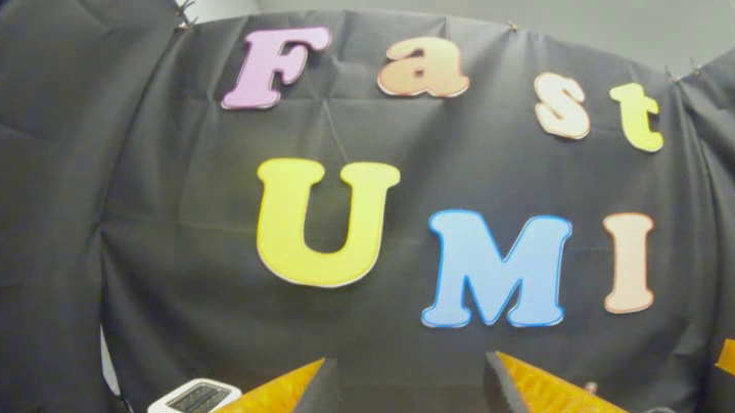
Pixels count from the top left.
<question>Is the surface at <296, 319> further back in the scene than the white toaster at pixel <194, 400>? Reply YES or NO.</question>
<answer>YES.</answer>
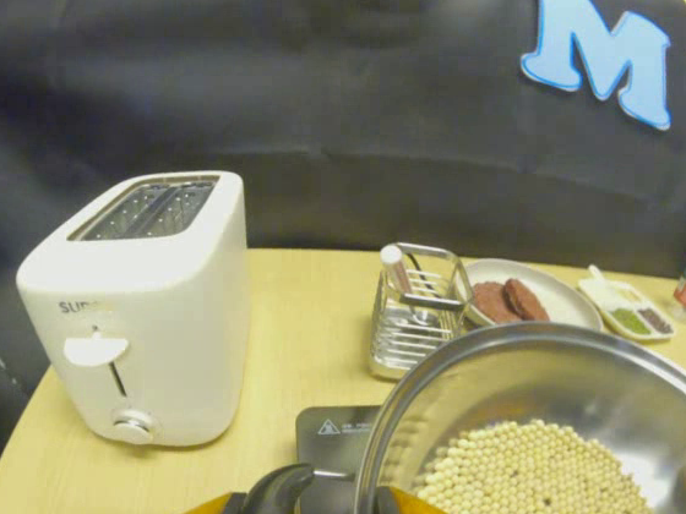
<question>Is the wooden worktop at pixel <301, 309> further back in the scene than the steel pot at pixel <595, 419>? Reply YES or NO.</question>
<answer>YES.</answer>
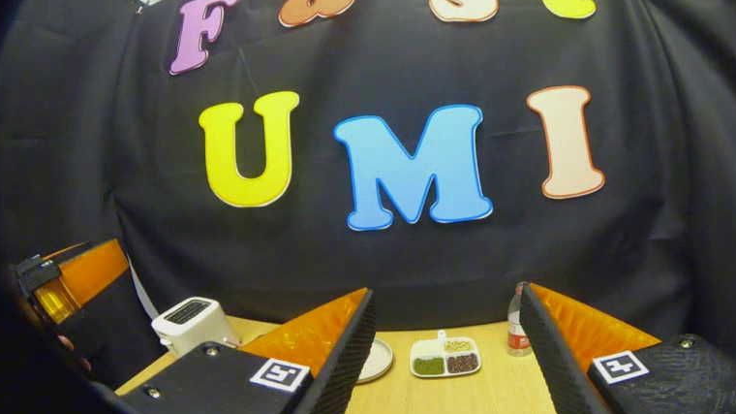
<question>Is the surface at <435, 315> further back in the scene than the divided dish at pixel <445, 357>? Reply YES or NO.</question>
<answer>YES.</answer>
